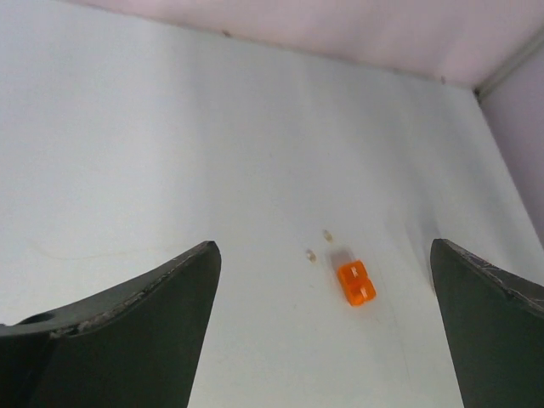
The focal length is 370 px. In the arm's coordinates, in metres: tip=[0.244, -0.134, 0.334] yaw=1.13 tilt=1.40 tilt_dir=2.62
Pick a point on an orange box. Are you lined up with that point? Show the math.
Orange box: at (359, 289)
Going straight down, the gripper lands at: (208, 351)
Gap right in the image ≈ 0.186 m
Gap up in the image ≈ 0.088 m
Image right, in the arm's axes = (cos(yaw), sin(yaw)) = (cos(1.13), sin(1.13)) = (0.427, 0.904)
Image up, in the arm's axes = (-sin(yaw), cos(yaw)) = (-0.904, 0.427)
Move = gap right × image right + gap up × image up = 0.186 × (0.427, 0.904) + 0.088 × (-0.904, 0.427) = (0.000, 0.206) m
Goal = tip + move = (0.244, -0.134) + (0.000, 0.206) = (0.244, 0.072) m
Distance to move = √(0.000² + 0.206²) = 0.206 m
Lined up (within 0.02 m)? 0.206 ≥ 0.02, so no
